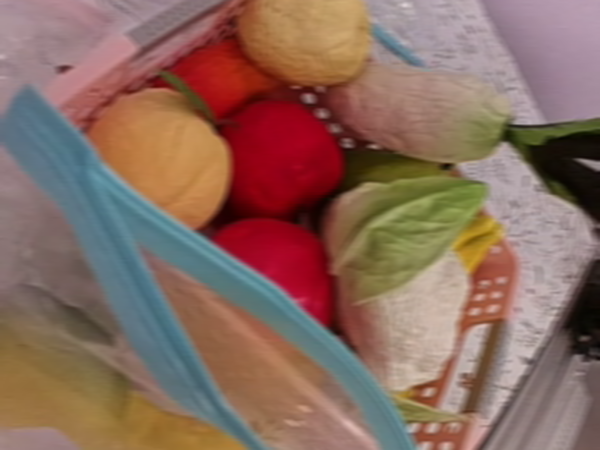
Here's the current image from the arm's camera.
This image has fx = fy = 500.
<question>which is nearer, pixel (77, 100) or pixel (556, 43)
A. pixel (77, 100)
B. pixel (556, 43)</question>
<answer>A</answer>
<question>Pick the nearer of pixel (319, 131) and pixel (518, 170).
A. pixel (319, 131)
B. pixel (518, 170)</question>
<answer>A</answer>
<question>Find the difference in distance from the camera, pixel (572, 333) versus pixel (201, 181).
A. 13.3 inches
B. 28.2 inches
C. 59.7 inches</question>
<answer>A</answer>
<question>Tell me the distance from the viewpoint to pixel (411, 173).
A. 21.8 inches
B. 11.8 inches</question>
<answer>B</answer>
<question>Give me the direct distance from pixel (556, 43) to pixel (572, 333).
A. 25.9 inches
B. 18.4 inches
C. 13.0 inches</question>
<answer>B</answer>
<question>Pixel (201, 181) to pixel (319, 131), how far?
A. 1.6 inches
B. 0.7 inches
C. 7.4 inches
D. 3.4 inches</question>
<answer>D</answer>
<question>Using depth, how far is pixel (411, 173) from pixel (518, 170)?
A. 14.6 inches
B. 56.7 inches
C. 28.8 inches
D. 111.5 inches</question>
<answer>A</answer>
